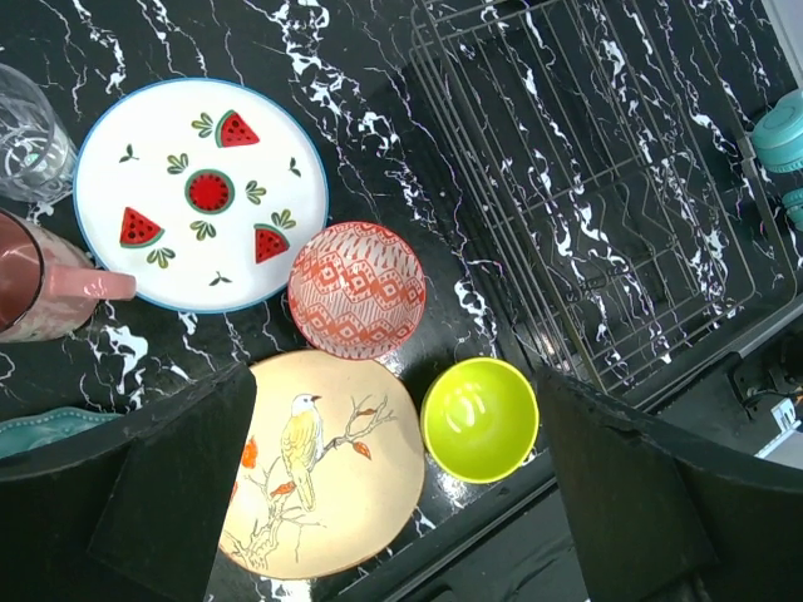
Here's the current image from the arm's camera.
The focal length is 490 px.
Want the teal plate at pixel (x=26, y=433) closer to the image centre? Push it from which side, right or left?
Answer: Left.
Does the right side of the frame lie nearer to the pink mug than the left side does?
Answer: No.
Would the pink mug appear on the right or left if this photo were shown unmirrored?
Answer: Left.
